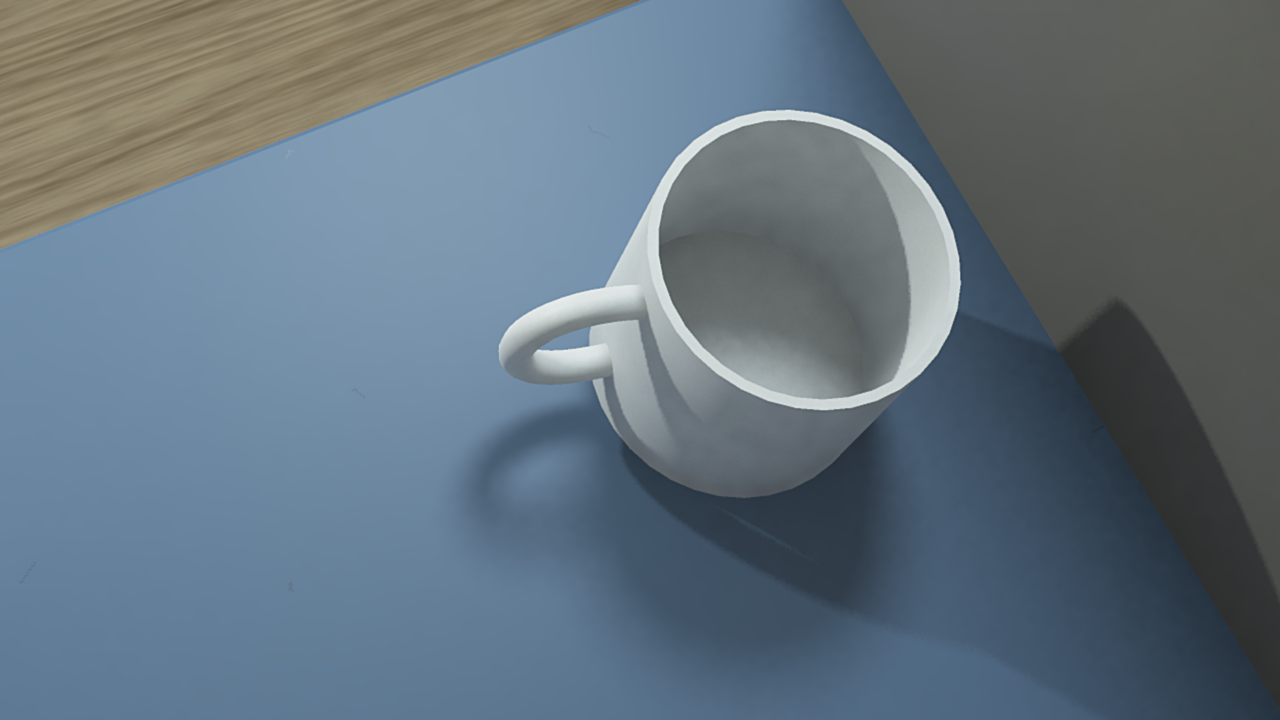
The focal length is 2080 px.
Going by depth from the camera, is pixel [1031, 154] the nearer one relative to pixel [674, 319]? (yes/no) no
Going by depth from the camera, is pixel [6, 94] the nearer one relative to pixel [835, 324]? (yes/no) no
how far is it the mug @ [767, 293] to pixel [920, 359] 94 millimeters
